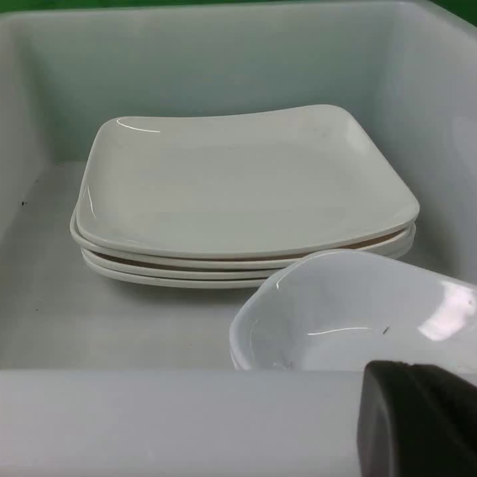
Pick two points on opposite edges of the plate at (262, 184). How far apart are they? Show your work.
Physical span ≈ 22.6 cm
Edge pixels: (80, 194), (397, 175)
Span in the image = sqrt((397 - 80)^2 + (194 - 175)^2) = 318 px
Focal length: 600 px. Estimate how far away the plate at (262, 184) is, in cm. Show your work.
Distance = focal length * physical span / span in the image = 600 * 22.6 / 318 = 42.6 cm
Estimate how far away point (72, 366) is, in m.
0.340
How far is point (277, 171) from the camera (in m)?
0.469
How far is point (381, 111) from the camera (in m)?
0.565
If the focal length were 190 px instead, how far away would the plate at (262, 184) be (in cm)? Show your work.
Distance = focal length * physical span / span in the image = 190 * 22.6 / 318 = 13.5 cm
